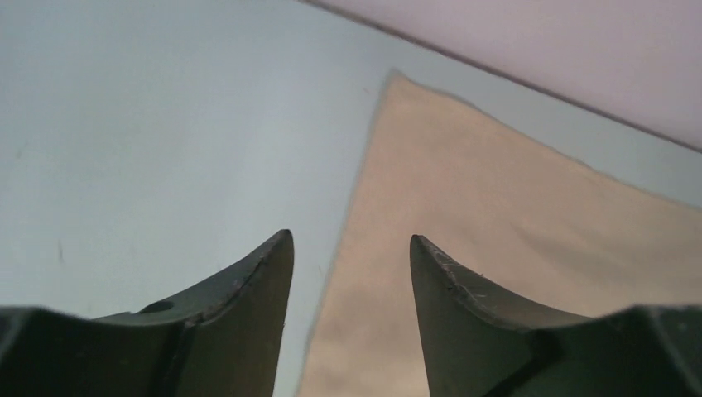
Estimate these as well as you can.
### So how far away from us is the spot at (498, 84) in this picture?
From the lens, the spot at (498, 84) is about 32.7 centimetres away.

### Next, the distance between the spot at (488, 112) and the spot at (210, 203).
The segment joining the spot at (488, 112) and the spot at (210, 203) has a length of 25.1 centimetres.

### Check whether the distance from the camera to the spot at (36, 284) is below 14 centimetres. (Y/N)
N

